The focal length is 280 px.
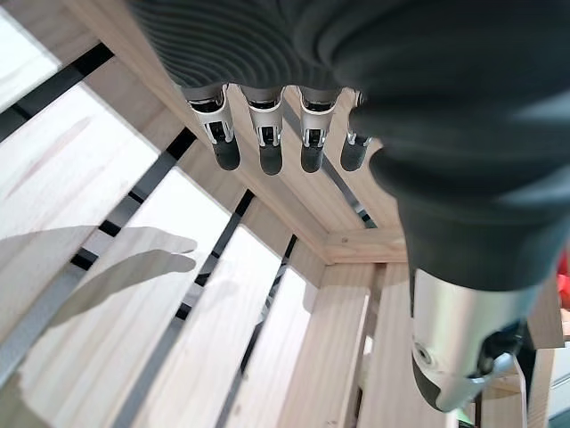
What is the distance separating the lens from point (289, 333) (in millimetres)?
358

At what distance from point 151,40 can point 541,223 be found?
4.21 inches

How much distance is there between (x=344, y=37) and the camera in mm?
58

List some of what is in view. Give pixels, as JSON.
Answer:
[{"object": "crate slats", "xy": [134, 268]}]

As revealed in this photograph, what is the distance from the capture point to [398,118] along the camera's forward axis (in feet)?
0.200

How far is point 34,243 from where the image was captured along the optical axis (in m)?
0.184

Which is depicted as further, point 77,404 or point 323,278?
point 323,278

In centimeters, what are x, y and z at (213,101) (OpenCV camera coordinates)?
(-3.2, -5.4, 11.6)

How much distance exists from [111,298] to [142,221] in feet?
0.219

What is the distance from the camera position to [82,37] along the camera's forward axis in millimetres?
230

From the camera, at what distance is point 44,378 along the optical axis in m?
0.178

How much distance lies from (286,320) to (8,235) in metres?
0.276

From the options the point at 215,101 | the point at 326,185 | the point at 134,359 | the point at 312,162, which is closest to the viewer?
the point at 215,101

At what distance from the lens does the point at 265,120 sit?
0.152 metres

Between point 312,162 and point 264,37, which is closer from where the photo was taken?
point 264,37

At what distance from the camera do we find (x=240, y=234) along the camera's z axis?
32.3 centimetres

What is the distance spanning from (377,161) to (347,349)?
0.303 meters

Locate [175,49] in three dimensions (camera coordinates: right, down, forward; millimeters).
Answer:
(-31, -49, 75)
